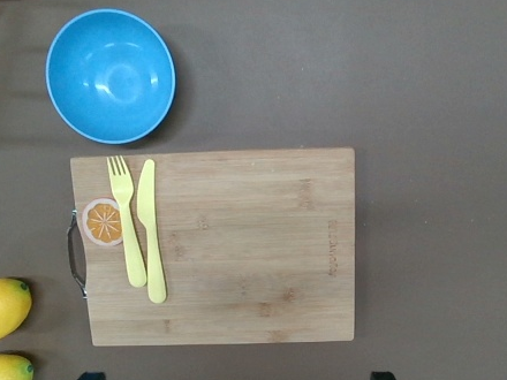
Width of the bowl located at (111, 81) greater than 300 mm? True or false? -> false
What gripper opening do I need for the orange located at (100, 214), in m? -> Probably around 0.046 m.
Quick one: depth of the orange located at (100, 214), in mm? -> The depth is 524 mm.
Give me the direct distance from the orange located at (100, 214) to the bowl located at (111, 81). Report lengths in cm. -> About 15.3 cm.
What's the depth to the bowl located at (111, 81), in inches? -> 19.5 in.
